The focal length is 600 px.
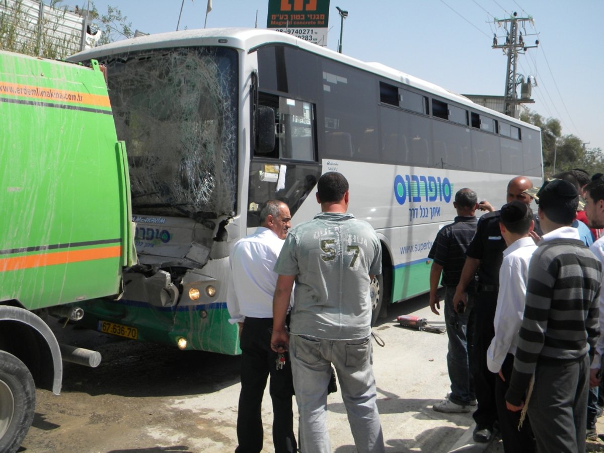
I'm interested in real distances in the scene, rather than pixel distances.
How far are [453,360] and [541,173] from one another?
12226 millimetres

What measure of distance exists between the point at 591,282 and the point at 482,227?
68.9 inches

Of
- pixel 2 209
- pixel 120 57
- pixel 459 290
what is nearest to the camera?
pixel 2 209

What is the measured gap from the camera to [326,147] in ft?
23.2

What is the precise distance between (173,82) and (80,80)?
1.78 meters

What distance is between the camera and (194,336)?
229 inches

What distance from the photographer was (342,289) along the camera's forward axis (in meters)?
3.56

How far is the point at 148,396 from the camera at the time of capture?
5680 millimetres

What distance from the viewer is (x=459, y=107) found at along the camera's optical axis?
10719 mm

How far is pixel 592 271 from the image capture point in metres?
3.19

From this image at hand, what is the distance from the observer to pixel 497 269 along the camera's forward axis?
4.71 m

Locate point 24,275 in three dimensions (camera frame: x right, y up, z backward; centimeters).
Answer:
(-190, -33, -409)

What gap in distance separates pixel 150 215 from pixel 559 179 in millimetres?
4219

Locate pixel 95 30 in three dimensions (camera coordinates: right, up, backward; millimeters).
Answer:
(-4814, 4567, -13867)

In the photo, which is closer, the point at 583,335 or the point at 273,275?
the point at 583,335

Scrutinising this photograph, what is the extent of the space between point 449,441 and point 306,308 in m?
2.10

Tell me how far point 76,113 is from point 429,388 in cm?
426

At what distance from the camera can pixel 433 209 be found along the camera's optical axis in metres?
9.73

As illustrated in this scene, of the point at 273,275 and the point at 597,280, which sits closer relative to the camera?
the point at 597,280

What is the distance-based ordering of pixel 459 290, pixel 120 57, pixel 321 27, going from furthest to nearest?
pixel 321 27, pixel 120 57, pixel 459 290

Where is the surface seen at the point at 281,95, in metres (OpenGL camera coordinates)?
(-0.23, 1.41, -6.42)

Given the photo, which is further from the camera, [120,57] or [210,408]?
[120,57]

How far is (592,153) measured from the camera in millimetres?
62719
